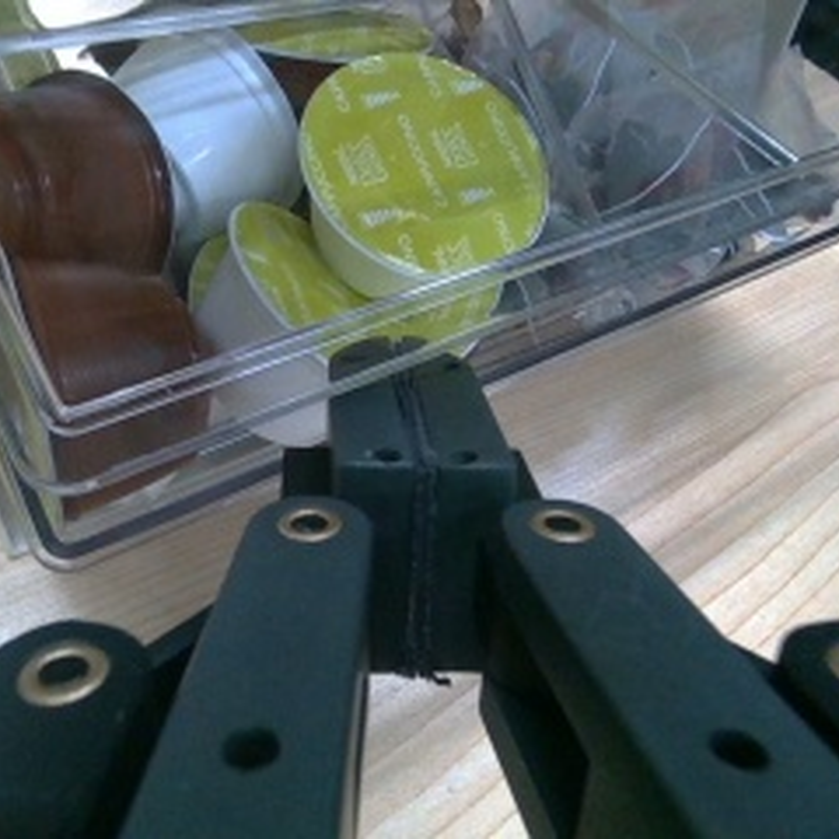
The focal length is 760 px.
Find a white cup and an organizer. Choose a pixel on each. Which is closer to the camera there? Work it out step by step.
White cup: pixel (197, 78), depth ≈ 15.9 cm
Organizer: pixel (742, 124), depth ≈ 22.5 cm
Compare the depths: 15.9 < 22.5
Closer to the camera: white cup
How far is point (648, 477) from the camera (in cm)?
23.8
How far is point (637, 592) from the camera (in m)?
0.07
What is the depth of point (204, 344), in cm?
15.2
